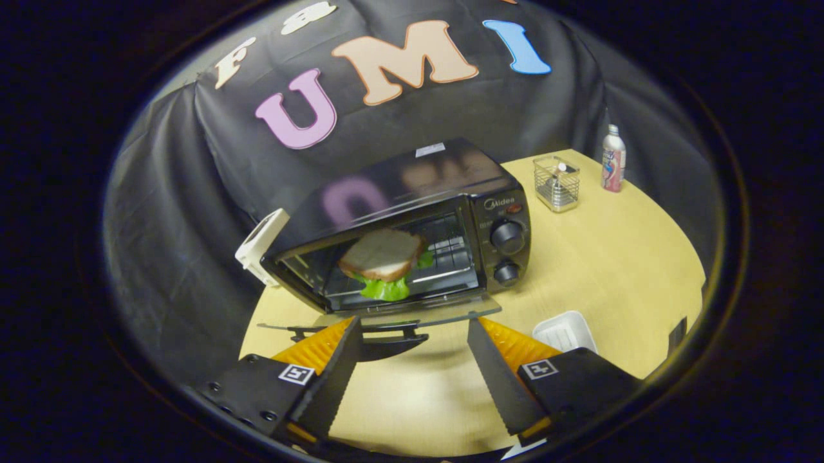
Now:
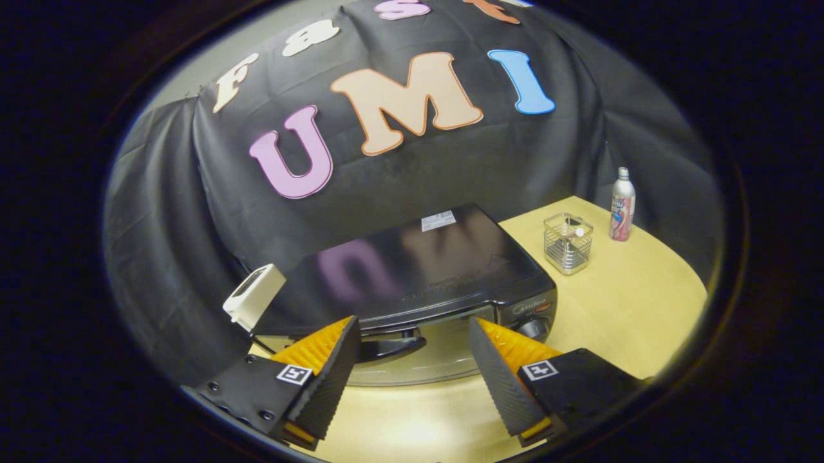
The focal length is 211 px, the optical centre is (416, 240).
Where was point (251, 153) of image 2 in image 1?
[257, 114]
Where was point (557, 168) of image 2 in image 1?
[553, 122]
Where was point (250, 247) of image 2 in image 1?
[259, 199]
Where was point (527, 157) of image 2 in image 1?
[523, 110]
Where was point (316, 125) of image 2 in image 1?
[319, 84]
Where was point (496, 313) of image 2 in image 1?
[470, 206]
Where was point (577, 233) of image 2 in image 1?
[560, 168]
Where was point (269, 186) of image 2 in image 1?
[275, 140]
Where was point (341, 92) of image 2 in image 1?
[342, 56]
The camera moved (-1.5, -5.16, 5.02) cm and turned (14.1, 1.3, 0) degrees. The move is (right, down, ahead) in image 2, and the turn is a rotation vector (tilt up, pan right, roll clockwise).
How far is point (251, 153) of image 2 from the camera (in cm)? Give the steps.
Same point in image 1: (257, 114)
Lens distortion: too large to triangulate
Estimated depth ≈ 50.1 cm
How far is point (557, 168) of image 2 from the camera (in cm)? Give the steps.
Same point in image 1: (553, 122)
Lens distortion: too large to triangulate
Estimated depth ≈ 55.1 cm
